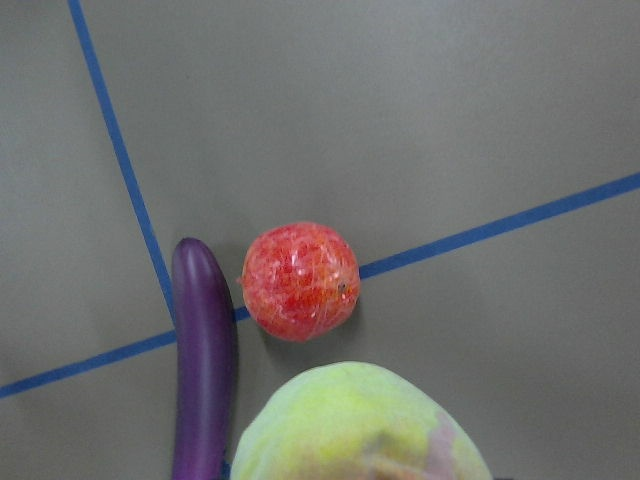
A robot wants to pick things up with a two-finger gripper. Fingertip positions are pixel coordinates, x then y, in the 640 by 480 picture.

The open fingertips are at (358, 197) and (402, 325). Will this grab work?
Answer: No

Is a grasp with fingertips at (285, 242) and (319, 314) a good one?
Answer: No

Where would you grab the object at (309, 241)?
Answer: [[272, 219], [332, 338]]

